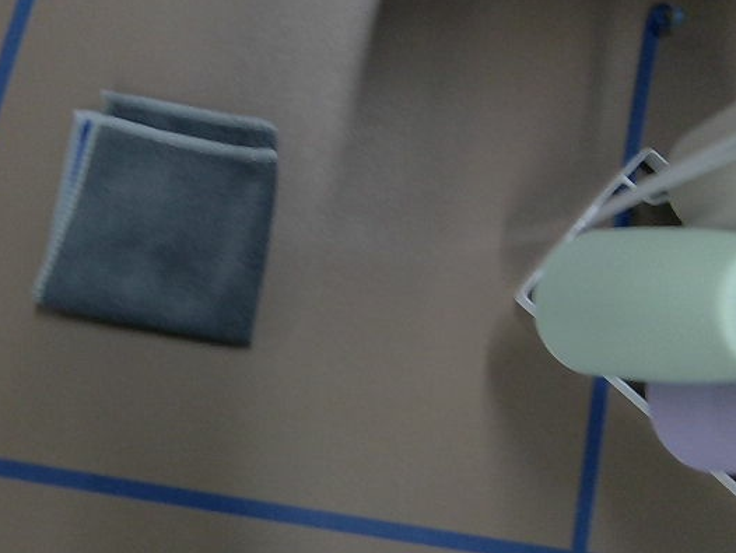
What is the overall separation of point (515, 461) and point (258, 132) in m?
0.25

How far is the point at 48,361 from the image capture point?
36.4cm

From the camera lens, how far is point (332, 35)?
41.7cm

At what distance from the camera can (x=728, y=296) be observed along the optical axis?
0.809 feet

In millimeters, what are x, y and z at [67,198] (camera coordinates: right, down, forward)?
(-175, -46, 372)

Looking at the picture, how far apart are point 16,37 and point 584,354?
377 millimetres

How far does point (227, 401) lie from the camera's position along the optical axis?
37.4 centimetres

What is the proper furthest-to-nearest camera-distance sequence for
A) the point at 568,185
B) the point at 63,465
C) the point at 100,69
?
the point at 568,185 → the point at 100,69 → the point at 63,465

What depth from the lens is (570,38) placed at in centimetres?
43.9

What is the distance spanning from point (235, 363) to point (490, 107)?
0.23 m

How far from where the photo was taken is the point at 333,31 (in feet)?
1.37

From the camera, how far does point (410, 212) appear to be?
0.41 m

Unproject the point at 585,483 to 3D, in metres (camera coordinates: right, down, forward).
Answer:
(0.132, 0.125, 0.395)

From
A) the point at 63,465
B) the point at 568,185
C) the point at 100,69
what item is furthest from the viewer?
the point at 568,185

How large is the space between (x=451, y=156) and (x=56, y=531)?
32.0 centimetres

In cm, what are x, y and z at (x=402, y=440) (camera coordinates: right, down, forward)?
(2.0, 9.7, 38.4)

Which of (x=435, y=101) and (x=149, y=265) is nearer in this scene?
(x=149, y=265)

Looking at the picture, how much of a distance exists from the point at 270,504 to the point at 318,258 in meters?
0.15

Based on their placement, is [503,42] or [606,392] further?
[503,42]

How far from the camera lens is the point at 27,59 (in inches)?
15.30

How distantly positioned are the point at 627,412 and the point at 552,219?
129 millimetres

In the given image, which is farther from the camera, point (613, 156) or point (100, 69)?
point (613, 156)

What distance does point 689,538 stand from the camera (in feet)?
1.30
